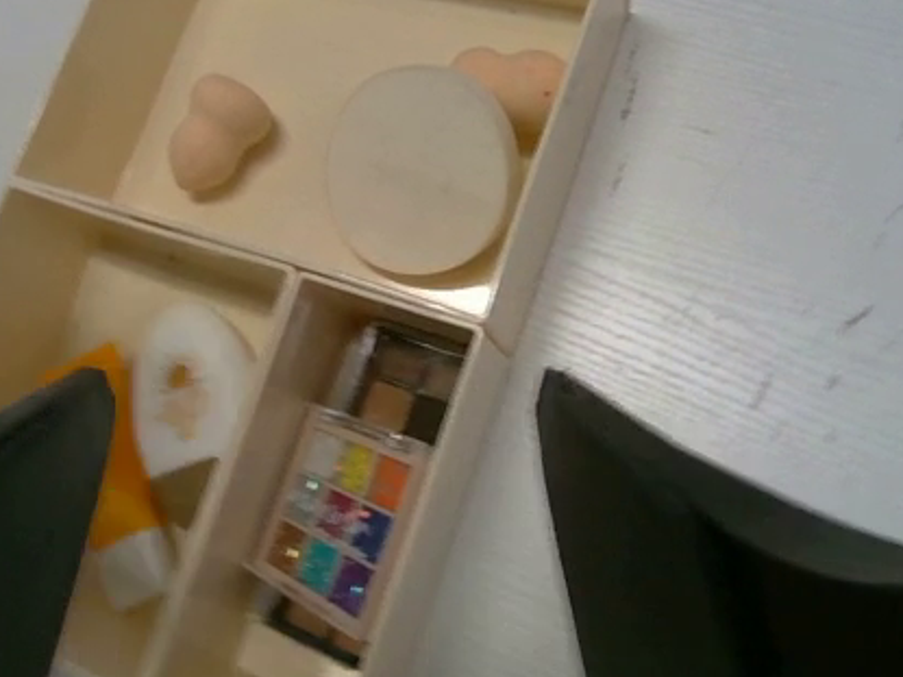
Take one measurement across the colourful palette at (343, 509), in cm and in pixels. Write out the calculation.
Physical span: about 7.0 cm
Opposite edges: (307, 609), (373, 427)
Apparent span = sqrt((373 - 307)^2 + (609 - 427)^2) = 194 px
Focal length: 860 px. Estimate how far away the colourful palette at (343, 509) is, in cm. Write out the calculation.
Distance from the camera = focal length * physical span / apparent span = 860 * 7.0 / 194 = 31.0 cm
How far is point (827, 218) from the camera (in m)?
0.331
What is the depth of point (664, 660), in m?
0.092
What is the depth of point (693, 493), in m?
0.092
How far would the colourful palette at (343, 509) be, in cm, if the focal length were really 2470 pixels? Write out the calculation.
Distance from the camera = focal length * physical span / apparent span = 2470 * 7.0 / 194 = 89.1 cm
